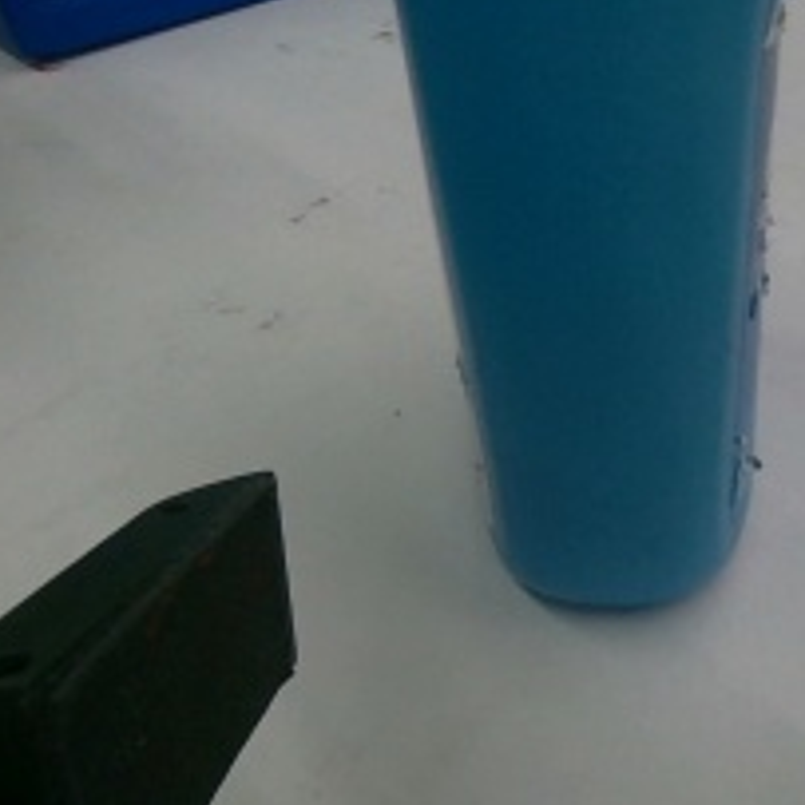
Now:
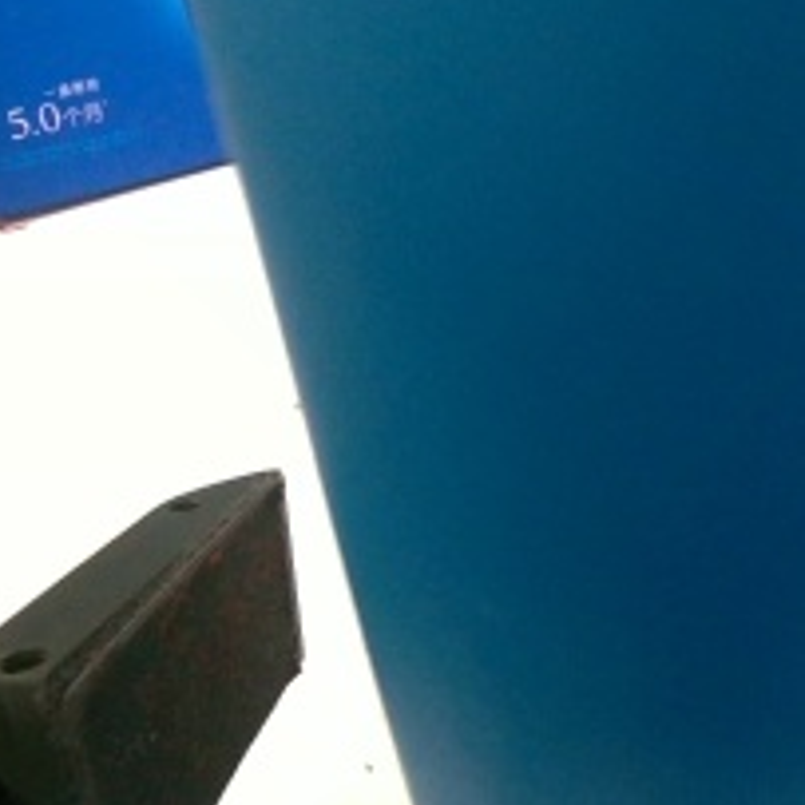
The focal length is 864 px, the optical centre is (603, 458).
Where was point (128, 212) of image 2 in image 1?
[154, 53]
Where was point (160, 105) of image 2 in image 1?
out of view
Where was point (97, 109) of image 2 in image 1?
out of view
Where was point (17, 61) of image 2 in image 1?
out of view
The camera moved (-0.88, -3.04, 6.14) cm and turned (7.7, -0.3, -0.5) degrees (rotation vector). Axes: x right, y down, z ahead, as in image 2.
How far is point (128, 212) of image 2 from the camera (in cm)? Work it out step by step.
Same point in image 1: (154, 53)
Lens distortion: small
Without the rotation = (154, 53) rotated by (-7.7, 0.3, 0.5) degrees = (185, 184)
Parallax in x = 185 − 128 = 57 px
Pixels from centre = 185 − 603 = -418 px
Depth = (focal length × move right − pixels from centre × move ahead) ÷ parallax = (864 × (-0.88) − (-418) × 6.14) ÷ 57 = (-760.32 − (-2566.52)) ÷ 57 = 1806.2 ÷ 57 = 31.7 cm
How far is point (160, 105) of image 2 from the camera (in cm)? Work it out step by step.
Same point in image 1: out of view, so can't triangulate
Depth ≈ 32.3 cm
